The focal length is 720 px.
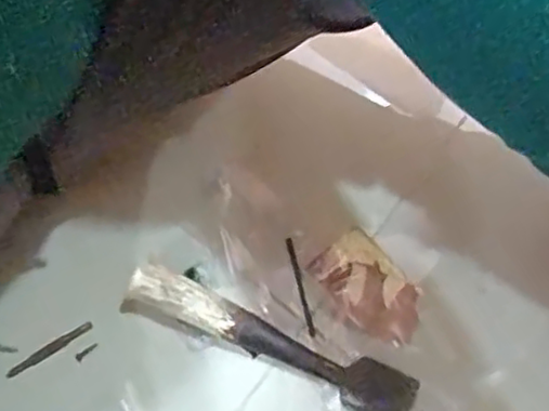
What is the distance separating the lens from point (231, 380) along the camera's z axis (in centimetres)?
49.2

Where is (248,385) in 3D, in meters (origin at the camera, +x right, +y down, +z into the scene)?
(-0.018, 0.123, 0.491)

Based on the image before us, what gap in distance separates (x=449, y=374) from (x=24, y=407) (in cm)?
28.8

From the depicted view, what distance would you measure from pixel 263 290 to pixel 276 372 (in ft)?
0.195

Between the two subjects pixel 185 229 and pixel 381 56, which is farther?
pixel 381 56

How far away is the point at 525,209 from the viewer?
0.540m

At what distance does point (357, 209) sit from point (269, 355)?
127mm

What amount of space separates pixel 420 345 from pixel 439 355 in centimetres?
1.4

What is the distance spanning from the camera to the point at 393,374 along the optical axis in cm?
49.3

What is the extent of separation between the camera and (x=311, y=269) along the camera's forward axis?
51.8 cm

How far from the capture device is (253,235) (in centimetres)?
52.4

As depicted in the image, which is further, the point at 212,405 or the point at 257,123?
the point at 257,123

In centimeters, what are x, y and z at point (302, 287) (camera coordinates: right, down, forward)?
(2.0, 5.9, 51.5)

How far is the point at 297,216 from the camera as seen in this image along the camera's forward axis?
53.0 cm

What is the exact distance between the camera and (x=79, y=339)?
502 mm

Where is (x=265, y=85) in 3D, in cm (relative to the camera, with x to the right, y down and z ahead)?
(-0.7, -9.3, 55.9)

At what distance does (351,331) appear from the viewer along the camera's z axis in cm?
50.3

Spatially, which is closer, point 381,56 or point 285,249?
point 285,249

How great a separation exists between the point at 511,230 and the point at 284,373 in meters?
0.209

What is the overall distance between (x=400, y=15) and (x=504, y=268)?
11.58 inches

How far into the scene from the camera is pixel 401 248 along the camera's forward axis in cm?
52.2
